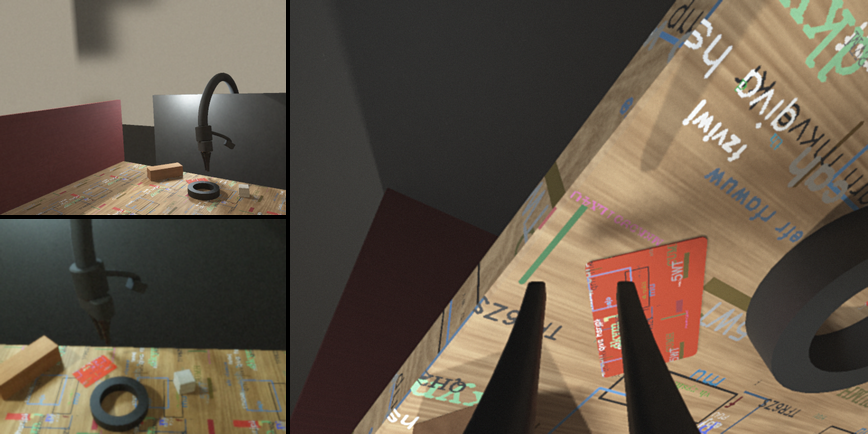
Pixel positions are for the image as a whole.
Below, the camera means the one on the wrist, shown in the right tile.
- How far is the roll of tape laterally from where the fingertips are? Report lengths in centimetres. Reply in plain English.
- Estimate: 9.8 cm right.
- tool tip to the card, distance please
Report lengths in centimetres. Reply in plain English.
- Close to 6.4 cm.
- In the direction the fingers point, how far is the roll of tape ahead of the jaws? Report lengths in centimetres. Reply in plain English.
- 2.2 cm in the pointing direction.
